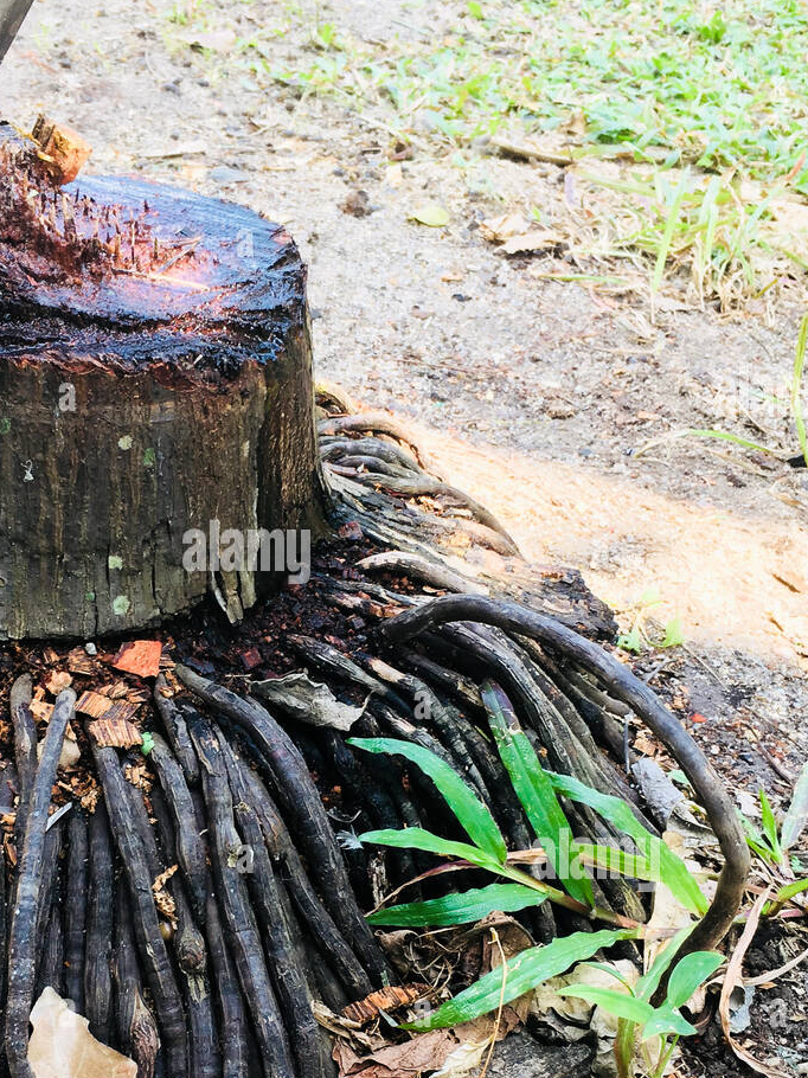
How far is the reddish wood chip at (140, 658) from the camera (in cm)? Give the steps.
Edges: (112, 662), (160, 662)
Real size ≈ 1.9 cm
Size in the image = 160 − 112 = 48 px
Focal length ≈ 2240 px
Depth = focal length × real size / size in the image = 2240 × 1.9 / 48 = 88.7 cm
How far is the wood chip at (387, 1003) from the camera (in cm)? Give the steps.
Edges: (344, 1016), (425, 985)
Real size ≈ 3.4 cm
Size in the image = √((425 − 344)² + (1016 − 985)²) = 87 px
Depth = focal length × real size / size in the image = 2240 × 3.4 / 87 = 87.5 cm
